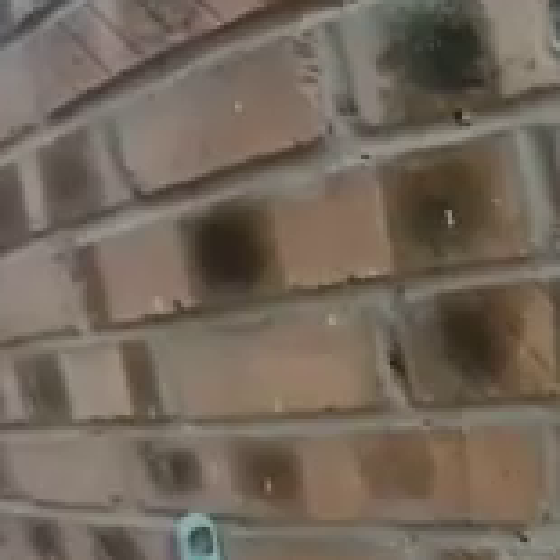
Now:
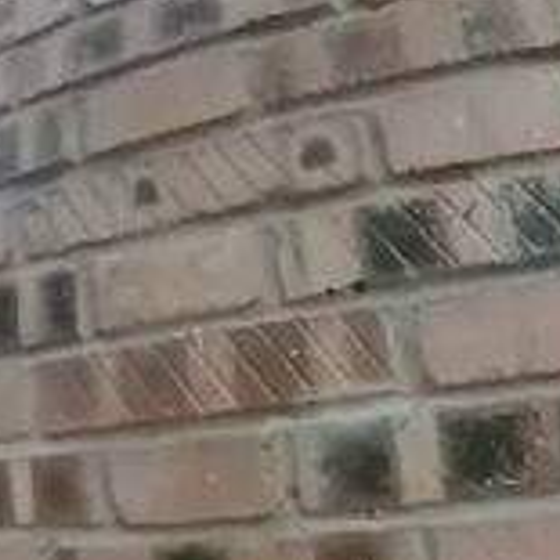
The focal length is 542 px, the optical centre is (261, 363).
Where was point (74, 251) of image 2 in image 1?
out of view
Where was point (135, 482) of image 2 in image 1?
[148, 139]
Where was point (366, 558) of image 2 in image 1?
[456, 183]
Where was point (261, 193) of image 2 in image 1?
out of view
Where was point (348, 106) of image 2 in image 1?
out of view
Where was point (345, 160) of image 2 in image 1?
out of view
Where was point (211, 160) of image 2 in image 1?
out of view
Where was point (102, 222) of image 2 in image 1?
out of view
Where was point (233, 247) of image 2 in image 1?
out of view
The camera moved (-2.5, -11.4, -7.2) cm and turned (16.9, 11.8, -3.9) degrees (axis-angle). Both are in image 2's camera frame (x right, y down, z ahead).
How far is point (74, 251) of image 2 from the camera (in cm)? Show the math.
Same point in image 1: out of view, so can't triangulate
Depth: about 35.1 cm
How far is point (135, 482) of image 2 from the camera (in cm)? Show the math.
Same point in image 1: (148, 139)
Lens distortion: too large to triangulate
Depth: about 33.4 cm
